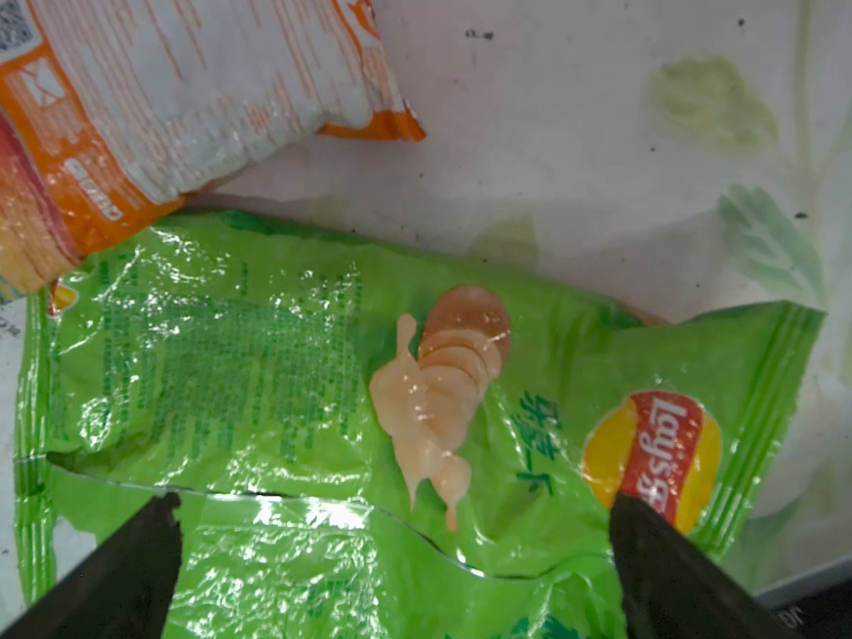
Where should a text box go to avoid covering the orange-white pack at pixel <81, 1>, right or left?
Answer:
Right.
If the image were rotated by two quarter turns, would the orange-white pack at pixel <81, 1> sit on the right or left?
Answer:
Right.
